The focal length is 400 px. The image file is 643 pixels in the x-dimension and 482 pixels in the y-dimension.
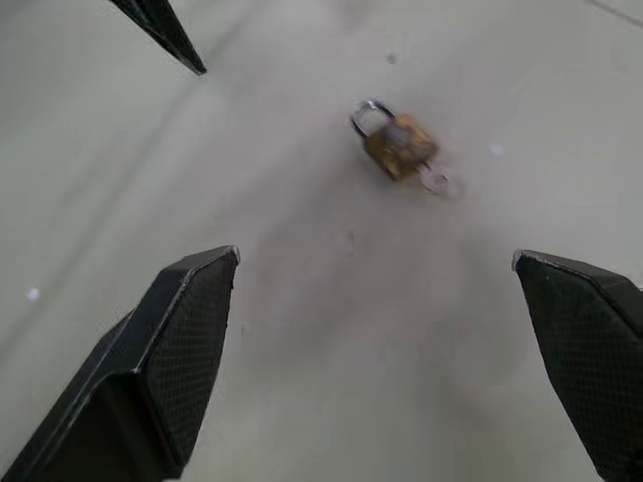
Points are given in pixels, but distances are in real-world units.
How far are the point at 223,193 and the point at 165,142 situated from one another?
39 millimetres

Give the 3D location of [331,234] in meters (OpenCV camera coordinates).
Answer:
(0.005, -0.003, 0.141)

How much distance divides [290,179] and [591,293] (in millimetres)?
106

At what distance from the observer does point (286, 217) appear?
5.73 inches

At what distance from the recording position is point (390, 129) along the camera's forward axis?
5.78 inches

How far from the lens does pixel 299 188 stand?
150mm

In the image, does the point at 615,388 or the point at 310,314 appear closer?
the point at 615,388

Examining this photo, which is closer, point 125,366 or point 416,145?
point 125,366

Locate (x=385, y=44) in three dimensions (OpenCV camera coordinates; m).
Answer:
(0.031, -0.088, 0.175)

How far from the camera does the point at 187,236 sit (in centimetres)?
14.8

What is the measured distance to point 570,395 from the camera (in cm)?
7.8

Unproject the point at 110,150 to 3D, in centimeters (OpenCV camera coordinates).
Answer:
(-8.8, -4.0, 16.9)

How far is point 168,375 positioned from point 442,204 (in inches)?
4.22

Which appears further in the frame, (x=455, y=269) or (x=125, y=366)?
(x=455, y=269)

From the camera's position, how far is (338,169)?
152 mm

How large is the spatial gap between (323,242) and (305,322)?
0.100 ft

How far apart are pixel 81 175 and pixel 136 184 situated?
1.03 inches

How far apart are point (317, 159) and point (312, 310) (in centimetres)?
6.1

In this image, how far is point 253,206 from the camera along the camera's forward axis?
14.9cm

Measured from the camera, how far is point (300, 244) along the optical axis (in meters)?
0.140

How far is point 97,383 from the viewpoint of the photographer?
0.056 meters
